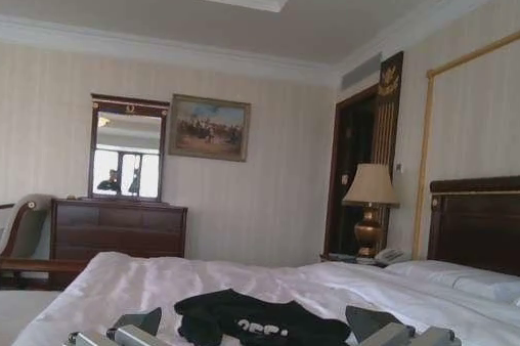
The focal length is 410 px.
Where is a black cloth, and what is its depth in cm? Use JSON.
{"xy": [264, 325], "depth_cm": 97.5}
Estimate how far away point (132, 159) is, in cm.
384.1
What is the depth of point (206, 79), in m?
3.979
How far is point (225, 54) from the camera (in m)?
4.002
